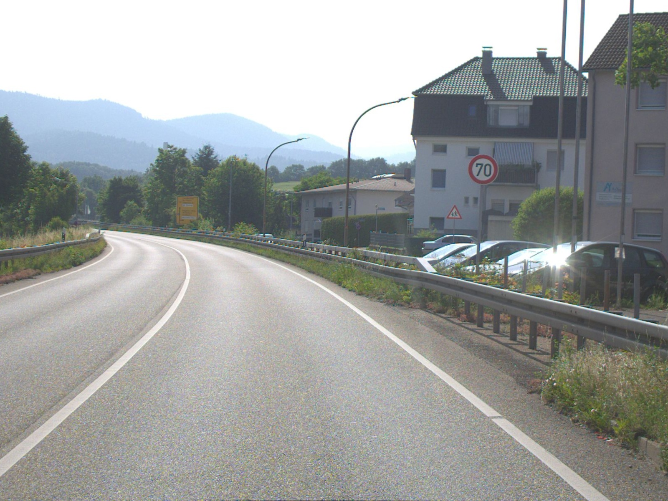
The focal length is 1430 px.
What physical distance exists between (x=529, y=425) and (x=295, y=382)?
11.4 ft

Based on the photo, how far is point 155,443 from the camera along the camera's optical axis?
1004cm

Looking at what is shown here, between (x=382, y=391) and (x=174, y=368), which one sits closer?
(x=382, y=391)

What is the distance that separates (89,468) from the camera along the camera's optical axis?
896cm

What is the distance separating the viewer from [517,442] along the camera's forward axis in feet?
33.7

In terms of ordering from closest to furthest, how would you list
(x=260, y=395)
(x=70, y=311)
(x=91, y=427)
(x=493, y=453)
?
(x=493, y=453), (x=91, y=427), (x=260, y=395), (x=70, y=311)

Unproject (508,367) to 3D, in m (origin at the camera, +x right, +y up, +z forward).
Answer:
(1.92, -1.28, 15.82)

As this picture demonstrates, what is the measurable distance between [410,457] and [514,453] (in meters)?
0.77

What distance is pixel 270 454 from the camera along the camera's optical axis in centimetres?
965

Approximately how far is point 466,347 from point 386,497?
10287 millimetres

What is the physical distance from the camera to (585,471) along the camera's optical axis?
29.7 ft

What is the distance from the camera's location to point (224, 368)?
15.4m

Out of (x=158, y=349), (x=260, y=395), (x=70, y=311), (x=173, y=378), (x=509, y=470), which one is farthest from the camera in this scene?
(x=70, y=311)

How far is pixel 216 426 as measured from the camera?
1090 cm

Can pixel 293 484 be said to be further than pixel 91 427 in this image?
No

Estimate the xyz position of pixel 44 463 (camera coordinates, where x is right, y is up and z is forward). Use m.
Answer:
(-1.85, -1.35, 9.13)

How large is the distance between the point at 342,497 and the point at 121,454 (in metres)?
2.09

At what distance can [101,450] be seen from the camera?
9687mm

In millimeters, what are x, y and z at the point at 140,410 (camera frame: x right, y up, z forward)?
(-1598, -1312, 11826)

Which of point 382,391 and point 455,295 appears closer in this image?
point 382,391

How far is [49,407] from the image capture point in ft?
39.2

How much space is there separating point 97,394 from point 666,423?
5.40 m

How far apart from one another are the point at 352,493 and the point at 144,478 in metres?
1.30
